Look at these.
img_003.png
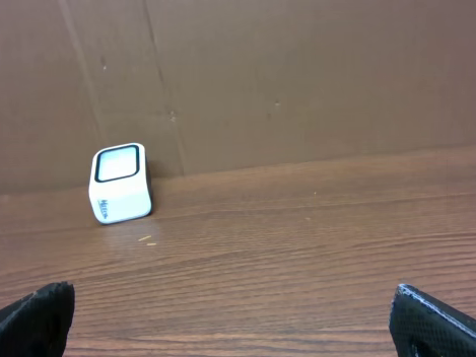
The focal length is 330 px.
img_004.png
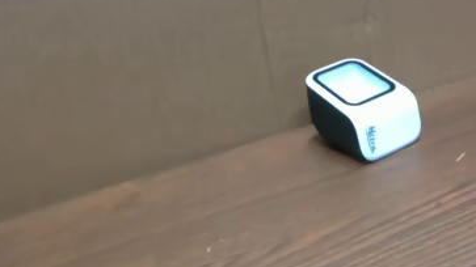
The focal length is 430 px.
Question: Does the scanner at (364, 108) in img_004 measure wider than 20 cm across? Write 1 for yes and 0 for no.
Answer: 0

